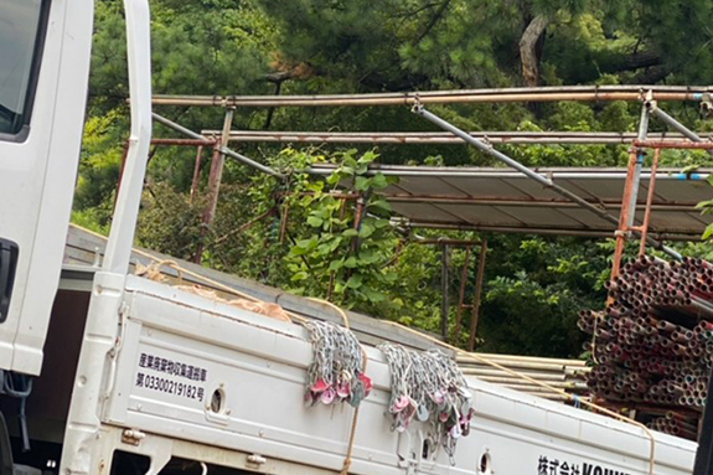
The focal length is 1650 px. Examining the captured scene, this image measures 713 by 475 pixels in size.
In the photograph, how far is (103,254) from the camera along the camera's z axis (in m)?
6.67

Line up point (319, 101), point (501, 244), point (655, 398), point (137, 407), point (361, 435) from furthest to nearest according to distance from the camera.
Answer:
point (501, 244)
point (319, 101)
point (655, 398)
point (361, 435)
point (137, 407)

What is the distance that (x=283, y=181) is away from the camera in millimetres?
20851

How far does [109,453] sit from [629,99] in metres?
9.26

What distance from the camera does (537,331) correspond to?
25074mm

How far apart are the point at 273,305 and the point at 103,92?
11.8 m

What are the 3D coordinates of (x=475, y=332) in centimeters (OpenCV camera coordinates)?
(167, 134, 2325)

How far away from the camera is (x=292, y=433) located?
6955 millimetres

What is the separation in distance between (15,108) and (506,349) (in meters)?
19.4

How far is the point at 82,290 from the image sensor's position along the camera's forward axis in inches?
252

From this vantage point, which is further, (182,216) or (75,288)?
(182,216)

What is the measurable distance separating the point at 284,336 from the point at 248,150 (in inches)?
744

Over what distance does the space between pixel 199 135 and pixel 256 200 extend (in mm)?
1444

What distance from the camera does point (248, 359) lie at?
265 inches

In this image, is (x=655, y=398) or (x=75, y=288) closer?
(x=75, y=288)

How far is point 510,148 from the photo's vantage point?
21.2 metres

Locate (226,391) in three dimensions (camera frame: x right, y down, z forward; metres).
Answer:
(-0.52, 0.62, 6.63)

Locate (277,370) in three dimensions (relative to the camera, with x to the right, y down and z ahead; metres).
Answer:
(-0.33, 0.55, 6.88)

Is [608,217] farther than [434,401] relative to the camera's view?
Yes

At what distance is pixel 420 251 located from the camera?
946 inches

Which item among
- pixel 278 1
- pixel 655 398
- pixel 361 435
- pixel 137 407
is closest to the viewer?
pixel 137 407

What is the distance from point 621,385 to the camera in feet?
41.4

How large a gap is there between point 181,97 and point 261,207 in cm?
235
